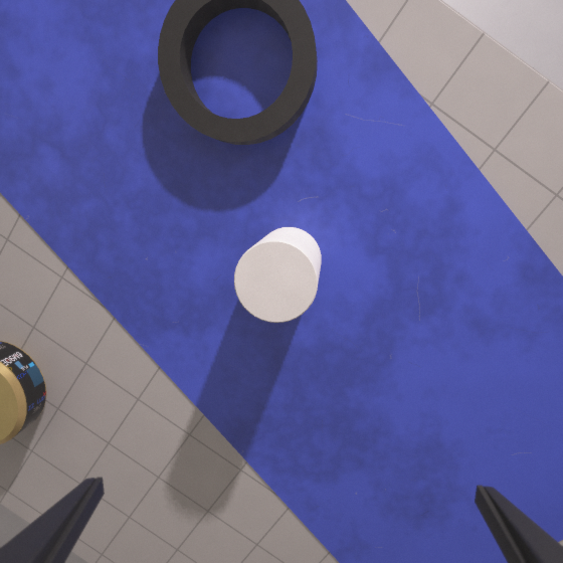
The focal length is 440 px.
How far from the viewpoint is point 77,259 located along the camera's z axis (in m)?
0.36

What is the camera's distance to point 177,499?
15.86 inches

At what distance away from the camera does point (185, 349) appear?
0.37 meters

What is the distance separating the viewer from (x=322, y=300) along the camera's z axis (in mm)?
346

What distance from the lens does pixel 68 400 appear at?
394 mm

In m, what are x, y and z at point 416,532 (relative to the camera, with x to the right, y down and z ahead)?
(0.116, 0.215, 0.381)

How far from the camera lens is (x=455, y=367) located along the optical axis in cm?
34.6

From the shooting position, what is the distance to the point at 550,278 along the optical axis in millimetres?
323

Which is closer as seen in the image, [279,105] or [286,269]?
[286,269]

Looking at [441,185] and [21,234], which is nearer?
[441,185]

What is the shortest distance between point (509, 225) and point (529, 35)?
3.300ft

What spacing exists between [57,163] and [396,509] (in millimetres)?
397

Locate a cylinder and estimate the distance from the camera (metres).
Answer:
(278,275), 0.261 metres

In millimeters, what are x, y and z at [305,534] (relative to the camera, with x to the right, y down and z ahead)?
(21, 225, 395)

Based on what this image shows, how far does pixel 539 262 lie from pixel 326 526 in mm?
280

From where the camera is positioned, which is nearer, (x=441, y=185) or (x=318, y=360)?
(x=441, y=185)

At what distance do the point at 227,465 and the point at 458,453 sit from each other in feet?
0.64

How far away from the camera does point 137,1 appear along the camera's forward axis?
1.034 feet
